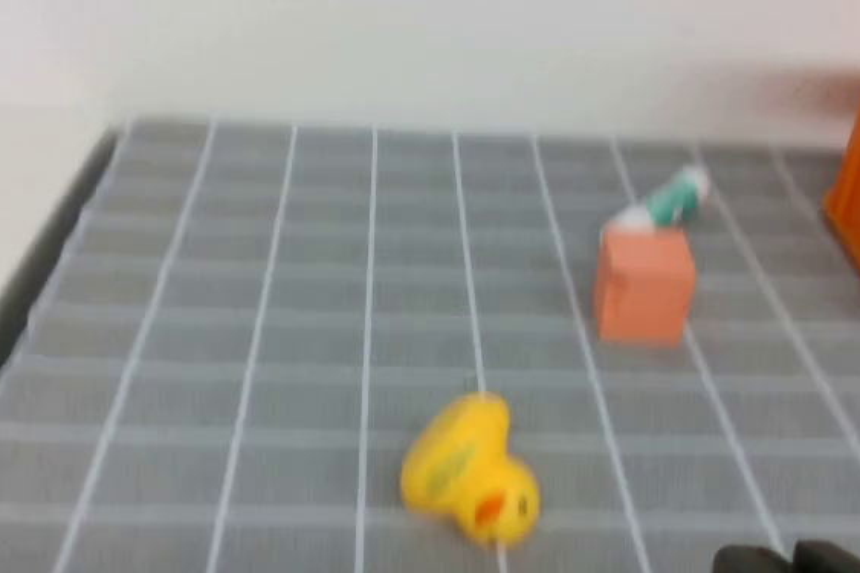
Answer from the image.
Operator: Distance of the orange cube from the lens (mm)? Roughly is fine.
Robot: 400
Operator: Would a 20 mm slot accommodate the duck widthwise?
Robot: No.
